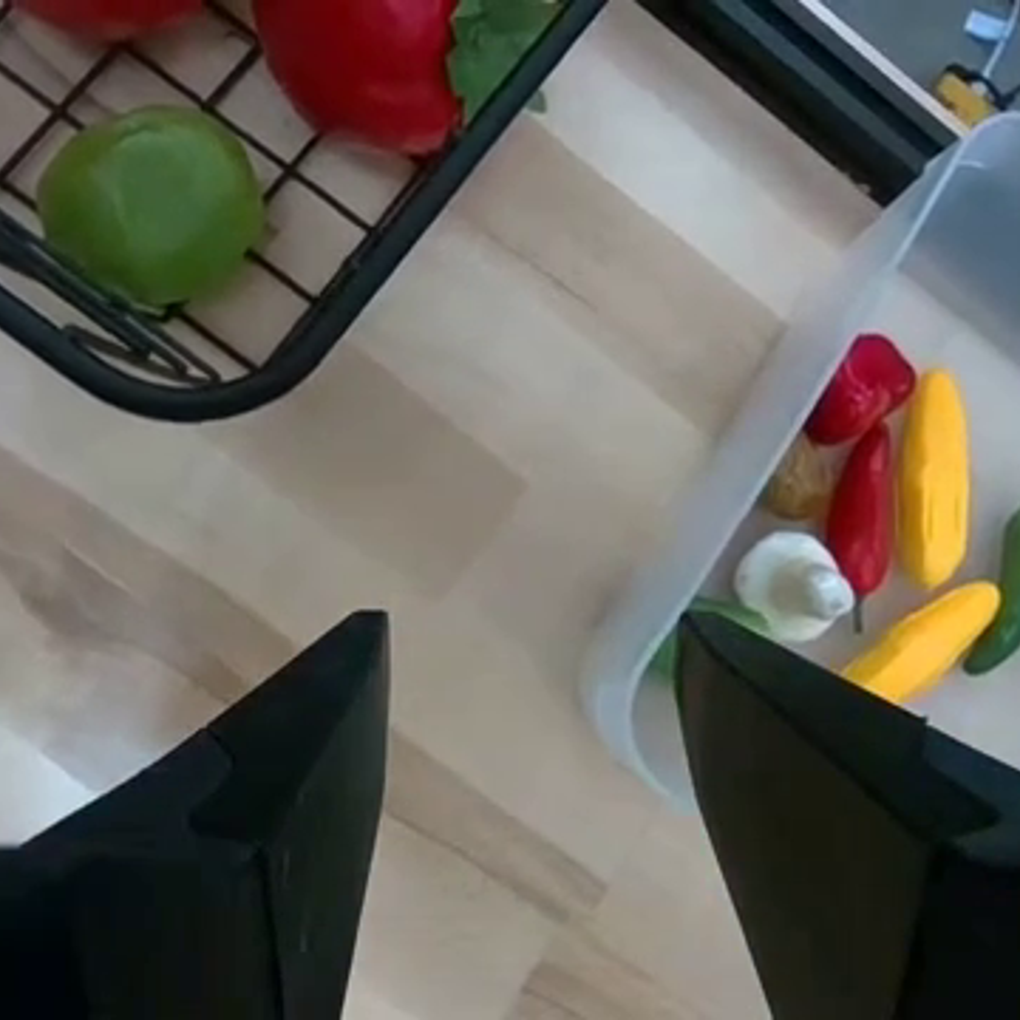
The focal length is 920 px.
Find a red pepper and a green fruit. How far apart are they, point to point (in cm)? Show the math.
Red pepper: pixel (874, 381), depth ≈ 25.4 cm
Green fruit: pixel (148, 188), depth ≈ 20.7 cm
Difference across the image ≈ 18.8 cm
Depth difference = 25.4 - 20.7 = 4.7 cm
Total distance = √(difference across the image² + depth difference²) = √(18.8² + 4.7²) = 19.4 cm
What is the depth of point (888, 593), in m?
0.270
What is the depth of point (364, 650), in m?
0.094
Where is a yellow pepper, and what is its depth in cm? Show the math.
Location: (936, 443)
Edge pixels: (933, 369), (933, 587)
Size in pixels = 587 - 369 = 218 px
True size ≈ 6.4 cm
Distance from the camera = focal length × true size / size in pixels = 920 × 6.4 / 218 = 27.0 cm
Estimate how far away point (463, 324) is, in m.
0.260
